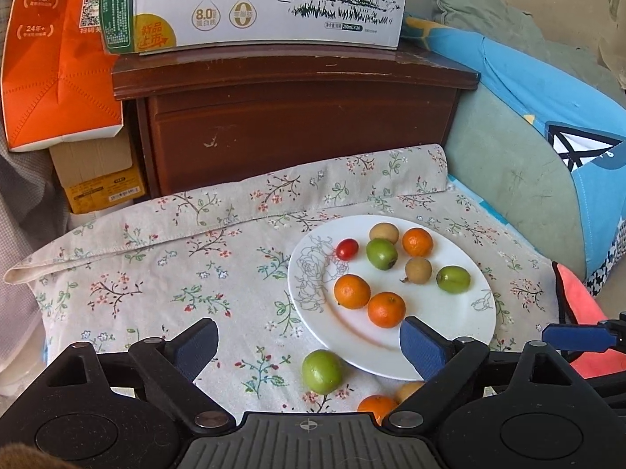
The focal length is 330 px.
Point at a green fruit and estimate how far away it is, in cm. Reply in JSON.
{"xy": [322, 371], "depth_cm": 21.6}
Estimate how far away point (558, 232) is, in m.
0.361
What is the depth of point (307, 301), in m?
0.271
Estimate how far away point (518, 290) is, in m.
0.322
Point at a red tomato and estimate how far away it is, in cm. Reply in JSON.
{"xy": [347, 249], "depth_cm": 31.8}
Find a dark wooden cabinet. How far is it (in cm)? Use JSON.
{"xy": [301, 122], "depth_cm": 36.5}
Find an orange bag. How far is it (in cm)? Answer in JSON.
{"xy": [56, 60], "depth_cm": 27.1}
